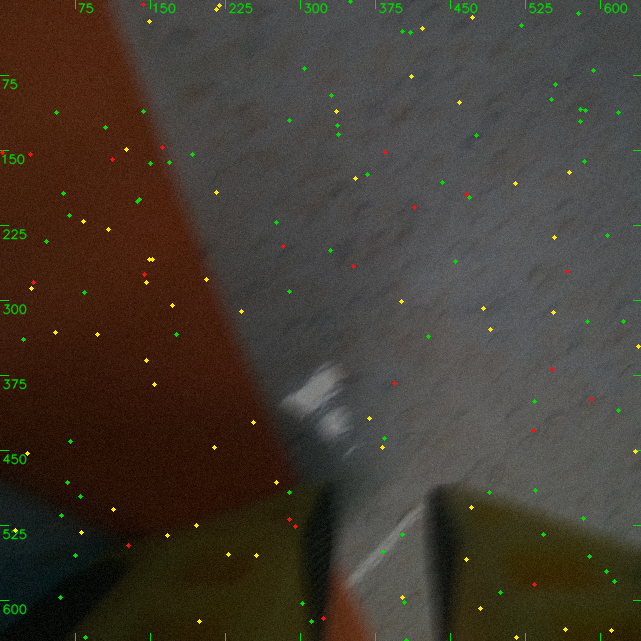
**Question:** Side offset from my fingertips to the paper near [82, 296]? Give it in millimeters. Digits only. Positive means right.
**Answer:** -38

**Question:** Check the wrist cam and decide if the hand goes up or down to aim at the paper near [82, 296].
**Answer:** up

